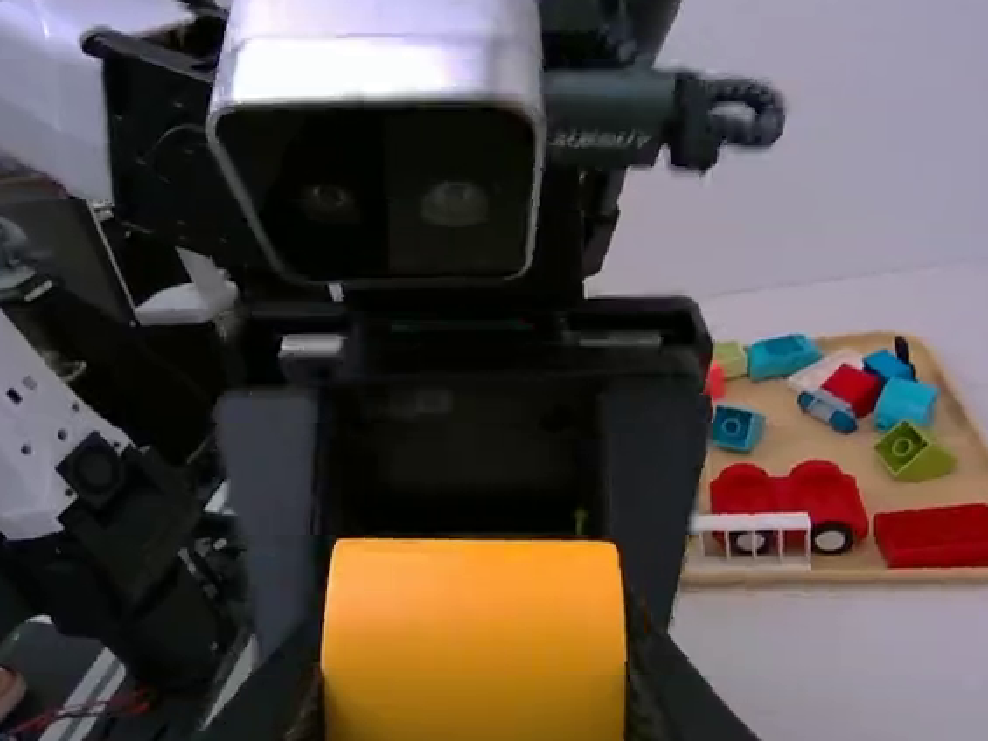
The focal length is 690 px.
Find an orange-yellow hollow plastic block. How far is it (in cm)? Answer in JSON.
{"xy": [476, 664], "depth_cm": 7.2}
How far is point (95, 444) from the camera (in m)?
0.366
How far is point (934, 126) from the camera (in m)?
0.623
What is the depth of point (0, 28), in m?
0.196
